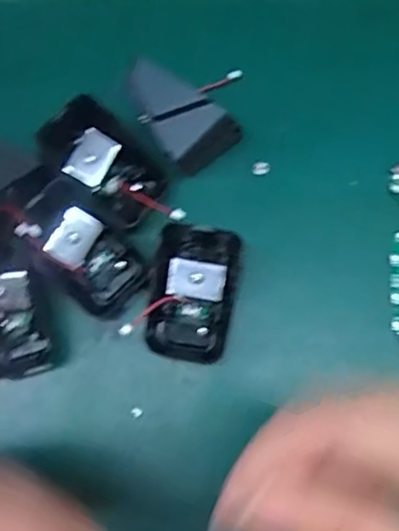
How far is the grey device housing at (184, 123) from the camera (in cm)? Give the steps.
Edge pixels: (134, 62), (241, 138)
Real span ≈ 7.2 cm
Span in pixels = sqrt((241 - 134)^2 + (138 - 62)^2) = 131 px
Focal length ≈ 630 px
Depth = focal length * real span / span in pixels = 630 * 7.2 / 131 = 34.6 cm
